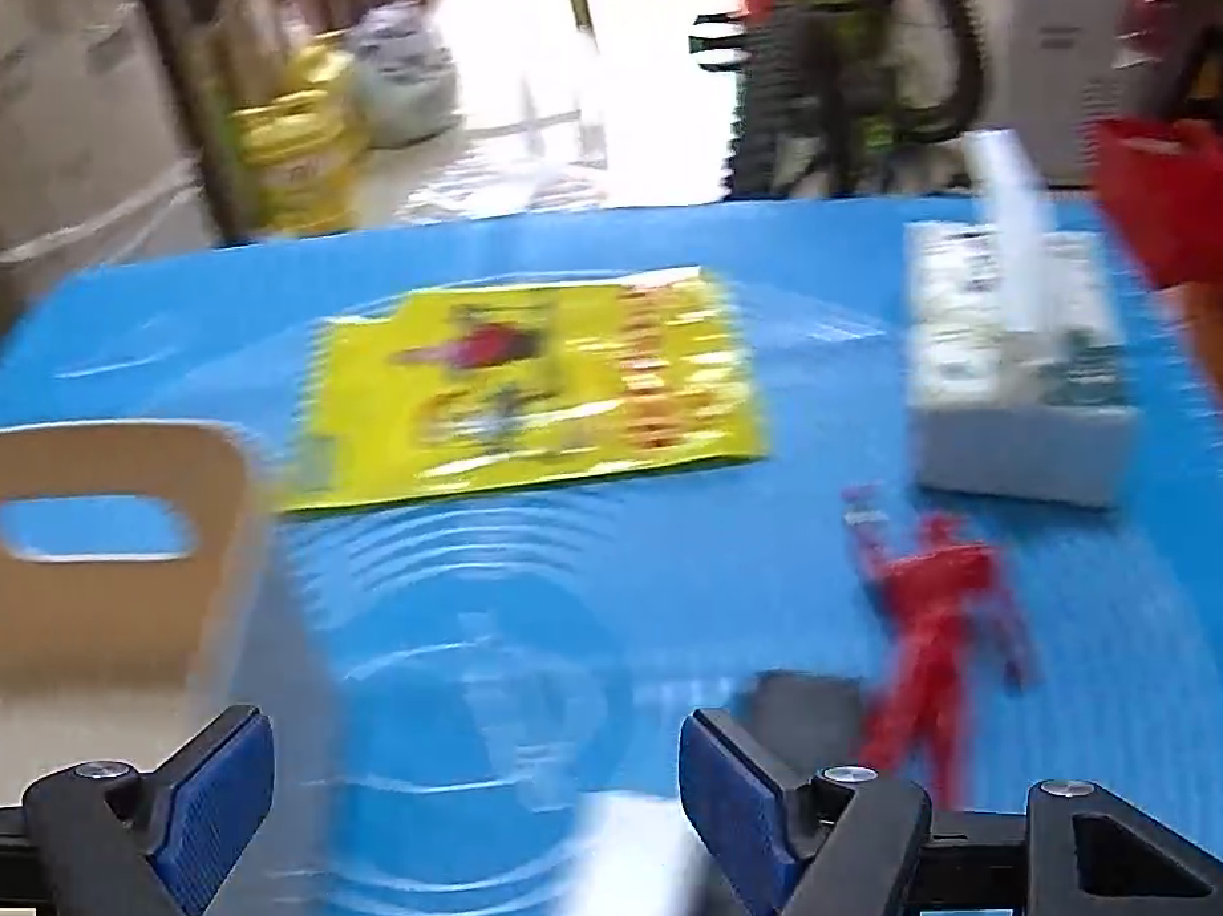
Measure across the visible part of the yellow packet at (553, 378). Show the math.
Physical span ~ 21.0 cm
Edges: (303, 411), (747, 354)
Span in the image = sqrt((747 - 303)**2 + (411 - 354)**2) = 448 px
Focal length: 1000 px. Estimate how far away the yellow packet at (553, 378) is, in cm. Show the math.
Depth = focal length * physical span / span in the image = 1000 * 21.0 / 448 = 46.9 cm
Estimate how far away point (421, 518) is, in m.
0.418
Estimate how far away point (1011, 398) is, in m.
0.332
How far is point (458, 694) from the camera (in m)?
0.352
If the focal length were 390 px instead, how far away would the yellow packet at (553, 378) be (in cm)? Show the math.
Depth = focal length * physical span / span in the image = 390 * 21.0 / 448 = 18.3 cm
